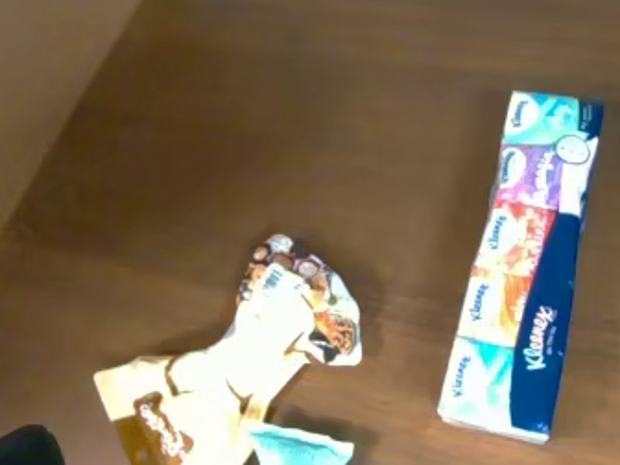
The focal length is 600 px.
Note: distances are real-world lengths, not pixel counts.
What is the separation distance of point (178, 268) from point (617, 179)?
0.399 m

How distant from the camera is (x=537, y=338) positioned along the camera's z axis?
38.3 centimetres

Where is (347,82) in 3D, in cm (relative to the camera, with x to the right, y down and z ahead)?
(4.1, -15.4, 61.9)

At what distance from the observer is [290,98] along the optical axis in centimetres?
63.3

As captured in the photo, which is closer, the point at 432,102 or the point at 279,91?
the point at 432,102

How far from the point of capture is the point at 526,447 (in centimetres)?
40.4

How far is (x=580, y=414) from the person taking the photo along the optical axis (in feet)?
1.314

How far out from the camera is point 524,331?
1.272 ft

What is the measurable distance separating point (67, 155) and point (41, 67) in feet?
0.314

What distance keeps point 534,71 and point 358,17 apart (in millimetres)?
208

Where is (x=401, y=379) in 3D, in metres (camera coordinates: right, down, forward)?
(0.071, 0.114, 0.458)

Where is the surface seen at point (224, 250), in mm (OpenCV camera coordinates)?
(-77, 17, 571)

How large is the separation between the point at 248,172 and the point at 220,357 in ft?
0.636

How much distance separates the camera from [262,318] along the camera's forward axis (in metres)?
0.487

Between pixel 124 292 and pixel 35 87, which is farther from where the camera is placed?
pixel 35 87

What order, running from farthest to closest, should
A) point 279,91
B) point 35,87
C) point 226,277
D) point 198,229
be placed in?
point 35,87 > point 279,91 > point 198,229 > point 226,277

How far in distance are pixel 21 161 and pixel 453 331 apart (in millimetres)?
498

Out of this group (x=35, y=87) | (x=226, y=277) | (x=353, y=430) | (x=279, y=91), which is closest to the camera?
(x=353, y=430)

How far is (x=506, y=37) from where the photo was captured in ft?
1.900

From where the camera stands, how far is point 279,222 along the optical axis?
0.565 metres

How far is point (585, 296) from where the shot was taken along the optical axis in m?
0.437

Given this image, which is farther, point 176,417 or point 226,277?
point 226,277

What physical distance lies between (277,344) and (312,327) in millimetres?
33
